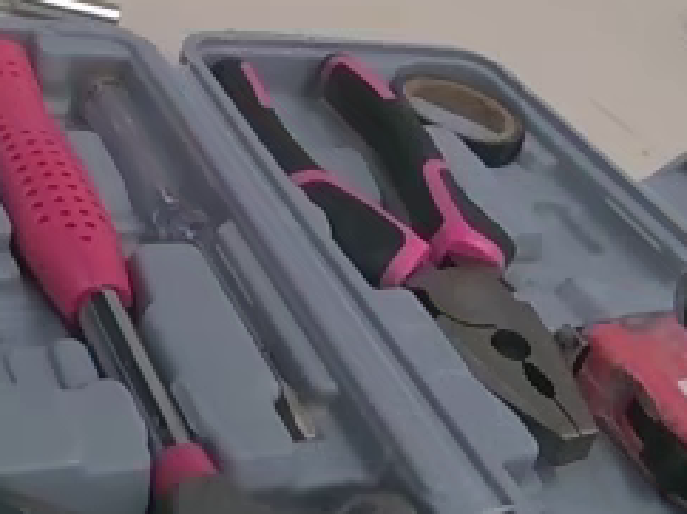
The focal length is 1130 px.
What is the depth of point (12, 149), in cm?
25.9
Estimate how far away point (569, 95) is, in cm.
42.9
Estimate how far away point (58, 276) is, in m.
0.231
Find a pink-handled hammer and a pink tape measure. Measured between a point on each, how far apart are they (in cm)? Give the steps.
Pink-handled hammer: at (26, 174), depth: about 25.0 cm
Pink tape measure: at (651, 387), depth: about 24.0 cm
Difference in the image plane: about 14.3 cm
Depth difference = 25.0 - 24.0 = 1.0 cm
Total distance = sqrt(difference in the image plane^2 + depth difference^2) = sqrt(14.3^2 + 1.0^2) = 14.3 cm
